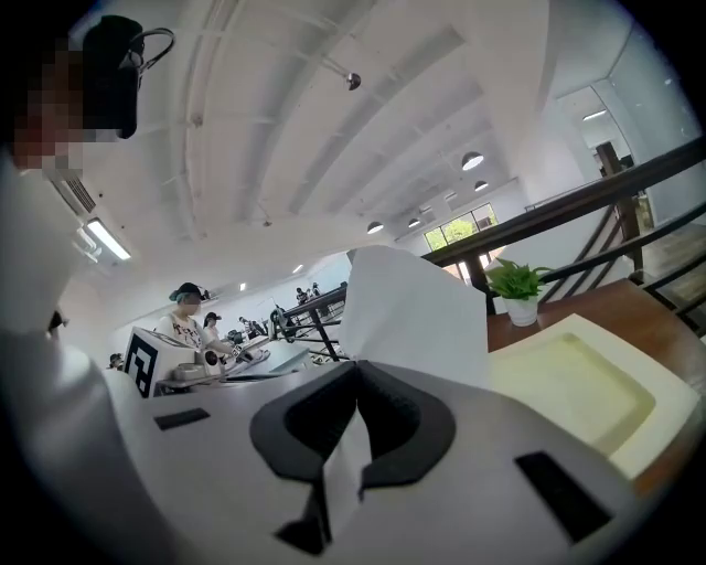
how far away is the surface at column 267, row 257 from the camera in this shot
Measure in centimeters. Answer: 415.0 cm
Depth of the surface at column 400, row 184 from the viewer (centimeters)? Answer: 449.6 cm
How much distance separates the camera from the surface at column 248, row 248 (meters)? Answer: 3.845 m
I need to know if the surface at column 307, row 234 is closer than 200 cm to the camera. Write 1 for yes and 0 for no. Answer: 0
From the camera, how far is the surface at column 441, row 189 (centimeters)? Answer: 510.1 cm
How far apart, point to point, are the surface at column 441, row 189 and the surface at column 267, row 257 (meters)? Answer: 6.100 m
